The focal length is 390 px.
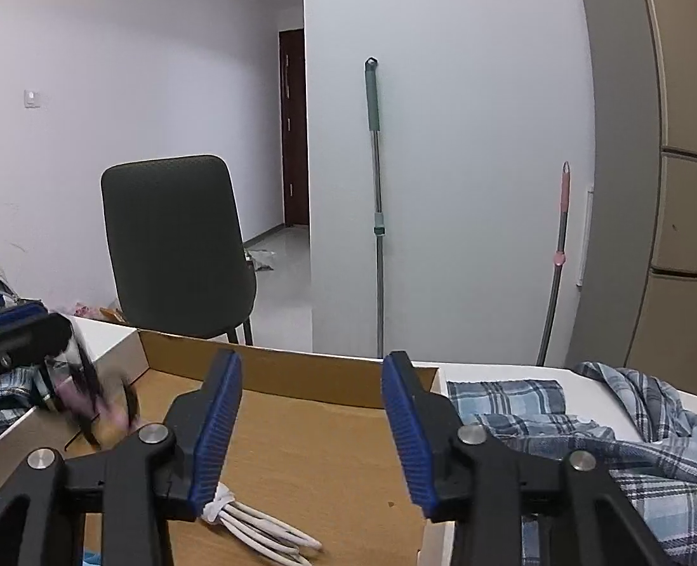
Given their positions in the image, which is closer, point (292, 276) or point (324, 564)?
point (324, 564)

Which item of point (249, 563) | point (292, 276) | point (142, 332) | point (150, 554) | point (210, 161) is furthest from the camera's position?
point (292, 276)

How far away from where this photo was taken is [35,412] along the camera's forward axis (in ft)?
0.579

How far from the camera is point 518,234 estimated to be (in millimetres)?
1179

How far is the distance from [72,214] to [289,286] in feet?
4.945

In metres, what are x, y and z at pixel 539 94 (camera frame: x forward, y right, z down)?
(1.013, 0.616, -0.570)

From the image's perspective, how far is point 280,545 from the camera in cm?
15.1

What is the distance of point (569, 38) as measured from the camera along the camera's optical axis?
914 millimetres

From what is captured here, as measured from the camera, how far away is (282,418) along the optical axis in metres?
0.259

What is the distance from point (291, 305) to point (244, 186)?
1.506 metres

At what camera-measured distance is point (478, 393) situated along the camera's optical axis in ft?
0.980

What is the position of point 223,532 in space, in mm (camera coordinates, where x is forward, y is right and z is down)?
(168, -62, 134)

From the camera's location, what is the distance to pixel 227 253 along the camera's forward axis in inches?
41.17

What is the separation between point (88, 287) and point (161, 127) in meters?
1.137

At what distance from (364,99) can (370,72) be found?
0.092 meters

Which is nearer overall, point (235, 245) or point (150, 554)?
point (150, 554)

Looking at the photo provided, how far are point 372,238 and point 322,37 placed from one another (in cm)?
71.2

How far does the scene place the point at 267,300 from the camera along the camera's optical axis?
2458mm

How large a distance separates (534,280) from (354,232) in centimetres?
64.0

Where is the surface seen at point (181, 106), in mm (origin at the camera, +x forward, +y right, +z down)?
(2329, -1142, -1221)

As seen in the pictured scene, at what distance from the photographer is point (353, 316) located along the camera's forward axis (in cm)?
142.4

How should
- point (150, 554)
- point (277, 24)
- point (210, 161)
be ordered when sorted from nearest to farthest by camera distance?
point (150, 554) < point (210, 161) < point (277, 24)

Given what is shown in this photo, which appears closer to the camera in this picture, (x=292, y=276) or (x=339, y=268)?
(x=339, y=268)
